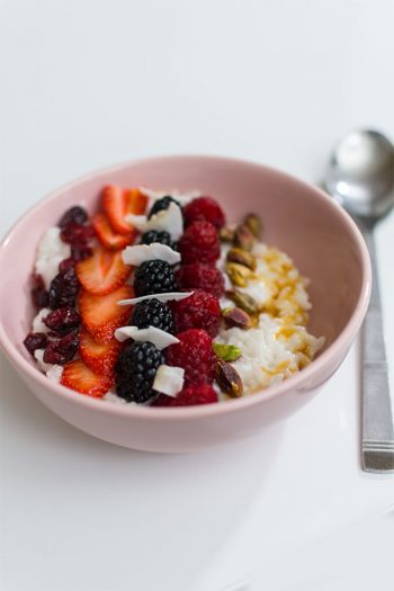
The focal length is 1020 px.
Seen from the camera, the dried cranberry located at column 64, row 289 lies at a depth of 15.5 inches.
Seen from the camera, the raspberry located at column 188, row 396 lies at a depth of 13.6 inches.
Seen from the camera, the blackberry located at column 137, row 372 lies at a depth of 13.7 inches.
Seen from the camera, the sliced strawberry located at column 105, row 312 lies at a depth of 15.1 inches.
